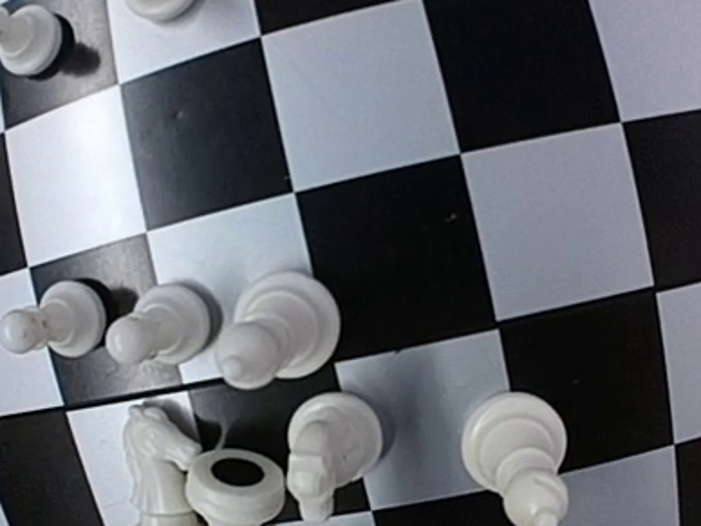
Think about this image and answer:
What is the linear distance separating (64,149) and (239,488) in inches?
3.09

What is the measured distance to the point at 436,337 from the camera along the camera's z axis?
0.11 m

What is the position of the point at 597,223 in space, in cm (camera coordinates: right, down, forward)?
(4.5, -0.8, 10.8)

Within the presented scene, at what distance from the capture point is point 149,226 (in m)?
0.12

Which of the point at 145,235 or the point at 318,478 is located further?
the point at 145,235

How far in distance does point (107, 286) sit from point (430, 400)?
6.9cm

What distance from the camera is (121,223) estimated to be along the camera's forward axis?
120mm

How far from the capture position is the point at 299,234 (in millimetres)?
115

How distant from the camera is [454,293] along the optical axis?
0.367 feet

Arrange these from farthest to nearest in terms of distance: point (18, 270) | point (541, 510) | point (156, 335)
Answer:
point (18, 270) > point (156, 335) > point (541, 510)

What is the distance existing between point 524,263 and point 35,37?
11.0 centimetres

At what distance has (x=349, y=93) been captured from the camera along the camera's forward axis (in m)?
0.11

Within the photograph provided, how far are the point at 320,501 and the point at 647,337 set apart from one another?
68 mm

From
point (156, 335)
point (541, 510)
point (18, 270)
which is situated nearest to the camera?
point (541, 510)

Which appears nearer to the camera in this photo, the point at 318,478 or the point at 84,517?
the point at 318,478

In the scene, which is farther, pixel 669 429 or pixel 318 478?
pixel 669 429

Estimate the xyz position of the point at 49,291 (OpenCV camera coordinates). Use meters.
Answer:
(-0.063, 0.005, 0.118)

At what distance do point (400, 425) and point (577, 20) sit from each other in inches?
3.33

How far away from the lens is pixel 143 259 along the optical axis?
0.12m

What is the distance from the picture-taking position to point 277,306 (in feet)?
0.35

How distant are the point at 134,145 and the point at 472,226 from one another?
0.225ft

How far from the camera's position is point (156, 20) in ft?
0.38

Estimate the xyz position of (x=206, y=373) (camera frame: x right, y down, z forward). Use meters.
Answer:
(-0.029, 0.022, 0.119)
